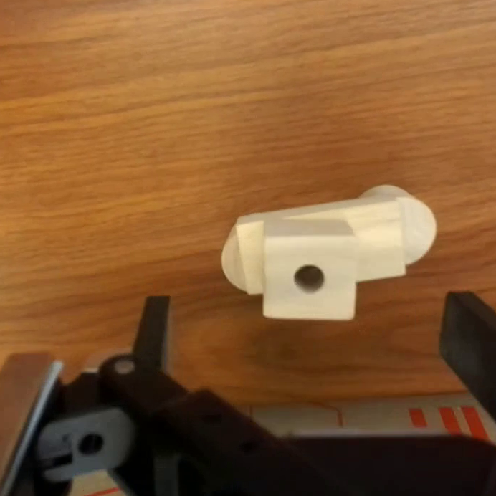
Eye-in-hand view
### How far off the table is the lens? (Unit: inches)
About 9.3 inches.

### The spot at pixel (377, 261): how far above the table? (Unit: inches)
About 1.7 inches.

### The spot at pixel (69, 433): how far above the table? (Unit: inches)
About 6.0 inches.

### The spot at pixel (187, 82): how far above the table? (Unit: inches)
About 0.0 inches.

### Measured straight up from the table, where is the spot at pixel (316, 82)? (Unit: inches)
About 0.0 inches.

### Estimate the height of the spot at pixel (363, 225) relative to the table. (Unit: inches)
About 1.7 inches.

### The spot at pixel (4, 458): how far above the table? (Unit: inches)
About 6.7 inches.

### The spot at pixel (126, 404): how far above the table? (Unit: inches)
About 5.8 inches.

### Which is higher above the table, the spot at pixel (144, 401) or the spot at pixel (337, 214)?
The spot at pixel (144, 401).

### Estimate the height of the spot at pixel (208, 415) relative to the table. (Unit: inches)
About 6.2 inches.

